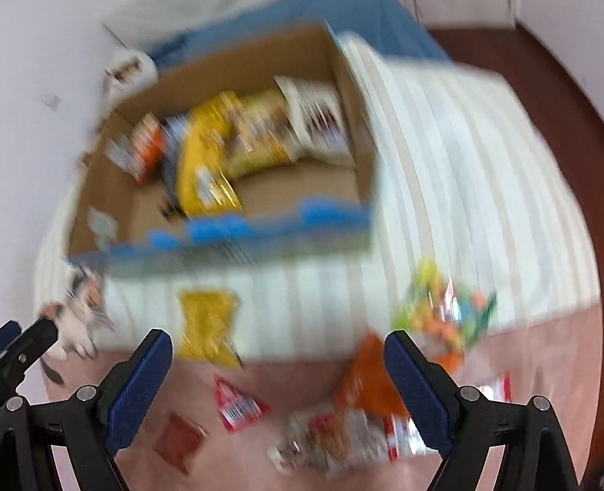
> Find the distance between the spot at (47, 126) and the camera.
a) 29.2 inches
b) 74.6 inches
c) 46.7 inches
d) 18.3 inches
a
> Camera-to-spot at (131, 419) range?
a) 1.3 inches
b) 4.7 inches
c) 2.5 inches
c
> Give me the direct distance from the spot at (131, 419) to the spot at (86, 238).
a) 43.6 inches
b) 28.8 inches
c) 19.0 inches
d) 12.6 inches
d
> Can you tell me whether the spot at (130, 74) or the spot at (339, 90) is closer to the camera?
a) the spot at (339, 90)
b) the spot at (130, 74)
a
